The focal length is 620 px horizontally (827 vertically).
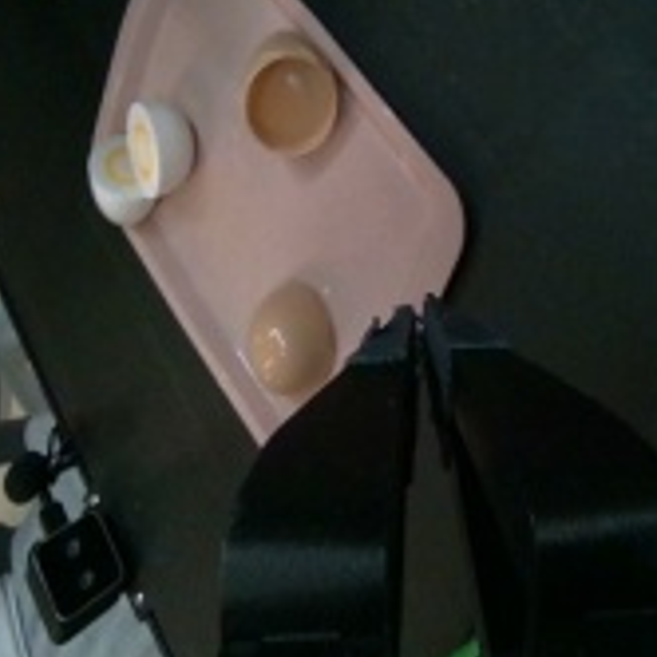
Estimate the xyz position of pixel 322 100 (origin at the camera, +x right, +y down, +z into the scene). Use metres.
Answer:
(-0.002, -0.073, 0.263)

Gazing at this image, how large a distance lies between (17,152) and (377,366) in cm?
40.4

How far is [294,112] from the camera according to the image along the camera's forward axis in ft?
0.877

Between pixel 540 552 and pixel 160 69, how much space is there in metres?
0.320

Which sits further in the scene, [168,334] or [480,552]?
[168,334]

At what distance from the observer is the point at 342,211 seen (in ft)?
0.903

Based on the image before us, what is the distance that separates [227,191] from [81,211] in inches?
5.05

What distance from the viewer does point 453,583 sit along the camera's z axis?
0.872 ft

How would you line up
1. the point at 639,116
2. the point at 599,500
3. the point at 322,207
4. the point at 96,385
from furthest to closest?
the point at 96,385
the point at 322,207
the point at 639,116
the point at 599,500

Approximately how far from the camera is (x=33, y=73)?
41.6 cm

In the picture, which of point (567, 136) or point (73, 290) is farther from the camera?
point (73, 290)

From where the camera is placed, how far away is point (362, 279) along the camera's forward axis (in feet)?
0.893

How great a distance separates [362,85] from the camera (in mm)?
259

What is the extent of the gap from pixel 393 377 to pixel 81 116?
339 millimetres

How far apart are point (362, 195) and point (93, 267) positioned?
203 millimetres

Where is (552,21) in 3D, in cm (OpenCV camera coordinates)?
(8.0, -8.2, 21.1)

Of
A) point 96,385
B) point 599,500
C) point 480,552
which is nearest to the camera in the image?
point 599,500

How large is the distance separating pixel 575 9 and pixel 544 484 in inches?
6.81

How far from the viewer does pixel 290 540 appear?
0.243 ft

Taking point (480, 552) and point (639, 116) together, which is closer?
point (480, 552)

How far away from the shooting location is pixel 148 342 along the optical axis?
369 mm

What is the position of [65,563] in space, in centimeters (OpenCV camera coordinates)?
(-14.5, 9.7, 36.6)

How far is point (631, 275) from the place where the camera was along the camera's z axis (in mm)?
204
